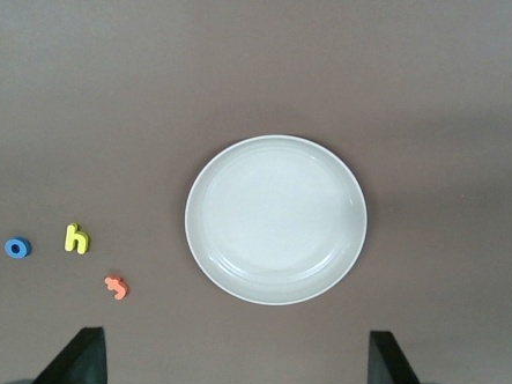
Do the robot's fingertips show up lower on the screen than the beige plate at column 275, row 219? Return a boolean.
True.
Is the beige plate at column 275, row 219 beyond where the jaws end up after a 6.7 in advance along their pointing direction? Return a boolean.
True
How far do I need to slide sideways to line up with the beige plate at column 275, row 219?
Right: 19 mm.
